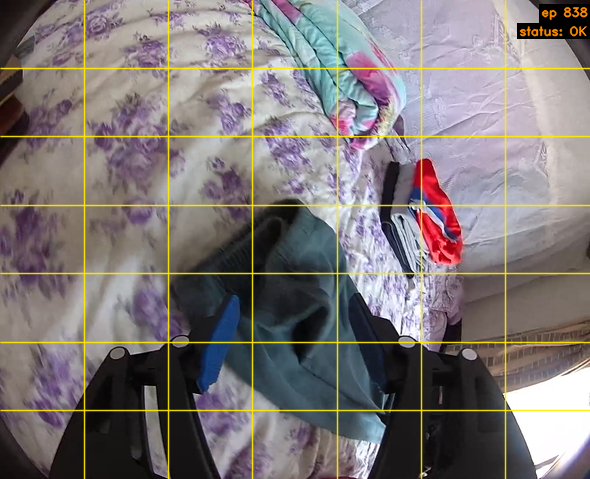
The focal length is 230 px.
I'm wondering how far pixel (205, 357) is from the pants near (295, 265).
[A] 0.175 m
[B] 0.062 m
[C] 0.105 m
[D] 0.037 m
[C] 0.105 m
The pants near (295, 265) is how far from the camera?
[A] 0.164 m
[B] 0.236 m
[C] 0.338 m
[A] 0.164 m
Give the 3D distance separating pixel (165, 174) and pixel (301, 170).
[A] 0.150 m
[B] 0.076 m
[A] 0.150 m
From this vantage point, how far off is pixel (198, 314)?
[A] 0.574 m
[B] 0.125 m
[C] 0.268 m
[B] 0.125 m
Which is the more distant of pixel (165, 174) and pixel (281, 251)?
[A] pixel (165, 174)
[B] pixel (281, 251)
[B] pixel (281, 251)
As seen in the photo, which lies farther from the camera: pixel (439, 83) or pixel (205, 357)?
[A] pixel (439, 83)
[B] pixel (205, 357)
[A] pixel (439, 83)
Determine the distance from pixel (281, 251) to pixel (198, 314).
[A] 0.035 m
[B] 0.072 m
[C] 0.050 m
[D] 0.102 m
[B] 0.072 m
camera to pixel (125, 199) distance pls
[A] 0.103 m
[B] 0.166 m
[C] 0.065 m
[A] 0.103 m
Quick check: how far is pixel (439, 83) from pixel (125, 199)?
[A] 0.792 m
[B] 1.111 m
[A] 0.792 m
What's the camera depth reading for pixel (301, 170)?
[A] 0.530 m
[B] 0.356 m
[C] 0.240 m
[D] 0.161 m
[C] 0.240 m
